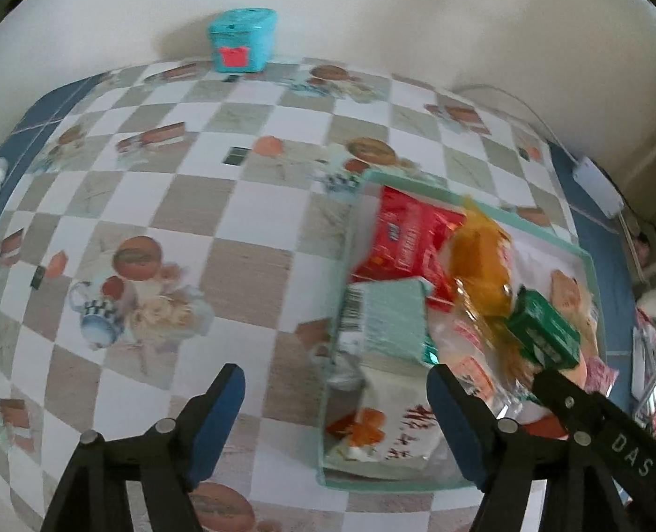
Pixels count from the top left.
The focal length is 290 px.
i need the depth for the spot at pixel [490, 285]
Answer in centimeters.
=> Its depth is about 18.1 centimeters.
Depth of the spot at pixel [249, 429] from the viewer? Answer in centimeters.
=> Looks like 16.3 centimeters.
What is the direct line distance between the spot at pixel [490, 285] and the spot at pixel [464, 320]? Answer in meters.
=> approx 0.034 meters
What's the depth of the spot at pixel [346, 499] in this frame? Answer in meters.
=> Close to 0.148 meters.
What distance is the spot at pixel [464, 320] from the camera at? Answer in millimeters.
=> It's about 176 millimeters away.
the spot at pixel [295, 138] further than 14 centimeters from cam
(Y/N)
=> Y
